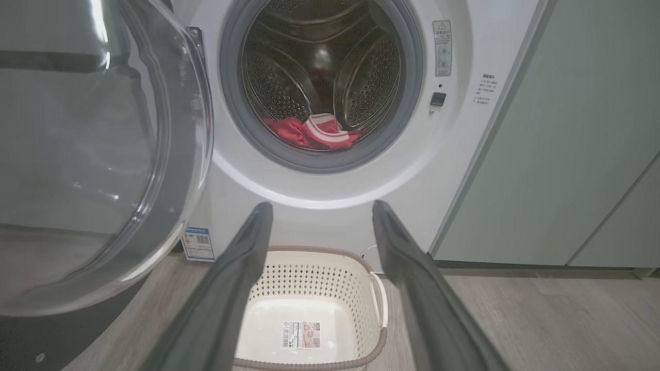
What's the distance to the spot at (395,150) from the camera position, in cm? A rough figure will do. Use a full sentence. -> The distance from the camera to the spot at (395,150) is 52 cm.
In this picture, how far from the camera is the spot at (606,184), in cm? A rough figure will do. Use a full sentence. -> From where the picture was taken, the spot at (606,184) is about 57 cm away.
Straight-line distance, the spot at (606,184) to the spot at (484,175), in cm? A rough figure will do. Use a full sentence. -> Between the spot at (606,184) and the spot at (484,175), the distance is 33 cm.
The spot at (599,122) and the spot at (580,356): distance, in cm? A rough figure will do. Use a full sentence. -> The 3D distance between the spot at (599,122) and the spot at (580,356) comes to 57 cm.
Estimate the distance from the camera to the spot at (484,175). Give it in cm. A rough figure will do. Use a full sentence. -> The estimated depth of the spot at (484,175) from the camera is 55 cm.
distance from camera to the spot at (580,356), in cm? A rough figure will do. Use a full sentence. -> The range from the camera to the spot at (580,356) is 60 cm.
